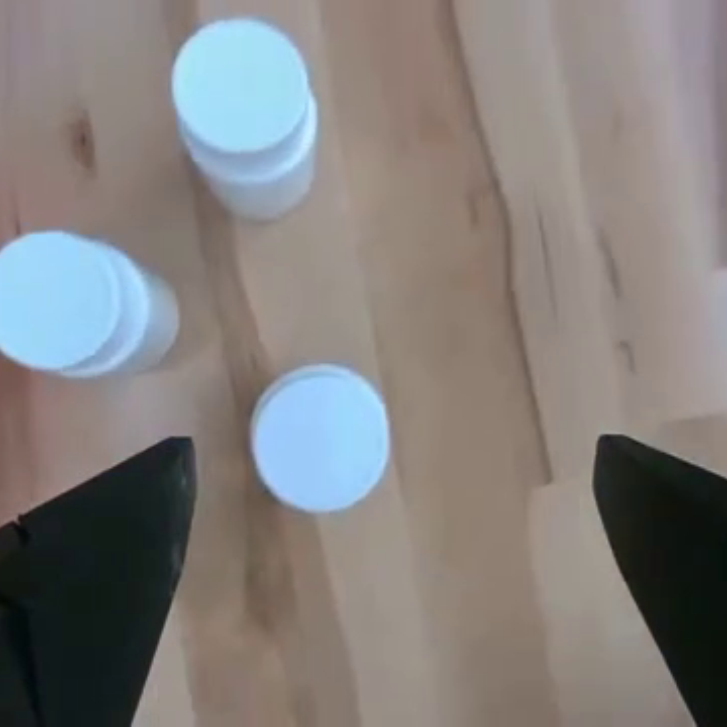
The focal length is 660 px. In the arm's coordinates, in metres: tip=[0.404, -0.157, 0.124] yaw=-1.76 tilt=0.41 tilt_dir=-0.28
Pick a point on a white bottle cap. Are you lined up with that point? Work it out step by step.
White bottle cap: pixel (320, 425)
Going straight down, the gripper lands at: (381, 440)
Error right in the image ~ -0.016 m
Error up in the image ~ 0.004 m
Image right, in the arm's axes = (cos(yaw), sin(yaw)) = (cos(-1.76), sin(-1.76)) = (-0.188, -0.982)
Image up, in the arm's axes = (-sin(yaw), cos(yaw)) = (0.982, -0.188)
Move = error right * image right + error up * image up = -0.016 * (-0.188, -0.982) + 0.004 * (0.982, -0.188) = (0.007, 0.015) m
Target = tip + move = (0.404, -0.157) + (0.007, 0.015) = (0.411, -0.142) m
Distance to move = sqrt(0.007**2 + 0.015**2) = 0.017 m
Lined up (within 0.02 m)? 0.017 < 0.02, so yes
